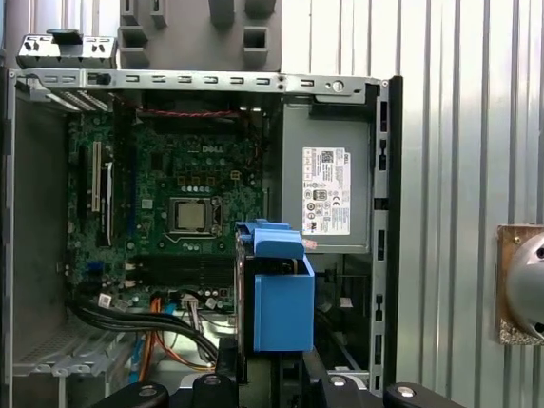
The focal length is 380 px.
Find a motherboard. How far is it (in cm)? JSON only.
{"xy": [162, 186], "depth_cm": 47.2}
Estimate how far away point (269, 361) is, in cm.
13.1
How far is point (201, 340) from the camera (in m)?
0.410
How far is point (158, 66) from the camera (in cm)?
48.0
